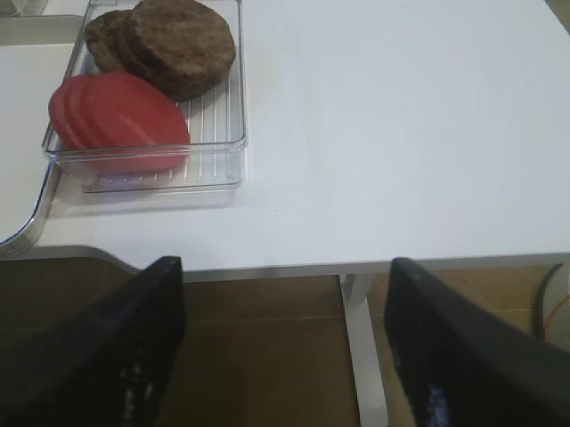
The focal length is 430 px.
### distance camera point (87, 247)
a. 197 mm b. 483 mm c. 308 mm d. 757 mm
c. 308 mm

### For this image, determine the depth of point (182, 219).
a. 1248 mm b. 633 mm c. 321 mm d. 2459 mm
c. 321 mm

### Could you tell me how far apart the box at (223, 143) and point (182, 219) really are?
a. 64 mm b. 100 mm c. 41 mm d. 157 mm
a. 64 mm

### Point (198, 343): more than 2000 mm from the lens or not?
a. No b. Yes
a. No

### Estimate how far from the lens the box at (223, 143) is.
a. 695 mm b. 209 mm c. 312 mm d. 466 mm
c. 312 mm

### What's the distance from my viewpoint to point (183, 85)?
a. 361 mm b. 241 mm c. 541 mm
a. 361 mm

